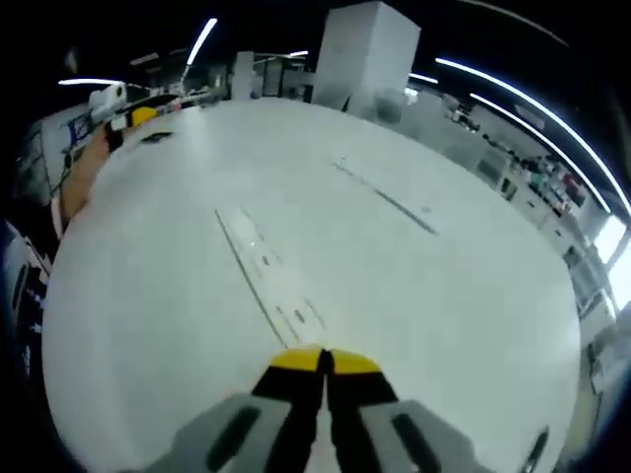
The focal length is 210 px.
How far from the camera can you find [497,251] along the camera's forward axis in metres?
0.267

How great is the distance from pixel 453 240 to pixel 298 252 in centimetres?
22.1

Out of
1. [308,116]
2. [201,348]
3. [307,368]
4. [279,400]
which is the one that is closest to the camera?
[279,400]

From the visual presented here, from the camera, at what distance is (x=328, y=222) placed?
9.42 inches

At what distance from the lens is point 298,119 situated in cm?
68.0

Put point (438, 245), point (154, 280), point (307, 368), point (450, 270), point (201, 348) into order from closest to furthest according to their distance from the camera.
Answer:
1. point (307, 368)
2. point (201, 348)
3. point (154, 280)
4. point (450, 270)
5. point (438, 245)

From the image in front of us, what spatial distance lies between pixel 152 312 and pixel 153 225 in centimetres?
12.8

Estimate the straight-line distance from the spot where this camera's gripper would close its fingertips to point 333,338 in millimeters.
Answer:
18

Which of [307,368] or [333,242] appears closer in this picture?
[307,368]

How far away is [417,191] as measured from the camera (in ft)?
1.143

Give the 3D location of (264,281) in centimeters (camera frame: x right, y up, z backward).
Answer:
(-4.9, -2.5, -17.0)

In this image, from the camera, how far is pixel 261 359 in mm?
125

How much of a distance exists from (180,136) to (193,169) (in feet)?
1.135

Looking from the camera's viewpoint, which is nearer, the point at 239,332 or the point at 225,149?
the point at 239,332

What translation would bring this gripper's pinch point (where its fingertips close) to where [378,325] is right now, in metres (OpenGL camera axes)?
(0.033, -0.004, -0.028)

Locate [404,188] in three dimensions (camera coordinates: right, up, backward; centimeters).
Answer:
(14.8, 11.5, -34.3)

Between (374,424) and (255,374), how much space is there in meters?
0.094

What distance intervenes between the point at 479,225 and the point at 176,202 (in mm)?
515

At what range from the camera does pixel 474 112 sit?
277.8 cm

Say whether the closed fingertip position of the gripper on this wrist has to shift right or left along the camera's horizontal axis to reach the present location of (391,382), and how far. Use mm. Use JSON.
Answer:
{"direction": "right", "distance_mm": 39}

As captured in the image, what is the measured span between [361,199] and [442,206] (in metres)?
0.167

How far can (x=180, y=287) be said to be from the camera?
5.86 inches

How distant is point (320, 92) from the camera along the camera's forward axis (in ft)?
8.506

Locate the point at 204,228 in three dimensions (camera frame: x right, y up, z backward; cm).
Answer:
(-13.1, 2.7, -20.3)

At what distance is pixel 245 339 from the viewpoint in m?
0.132

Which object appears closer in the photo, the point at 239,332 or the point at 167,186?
the point at 239,332

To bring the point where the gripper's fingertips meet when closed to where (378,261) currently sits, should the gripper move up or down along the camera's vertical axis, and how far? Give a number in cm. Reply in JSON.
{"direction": "up", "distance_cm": 4.6}
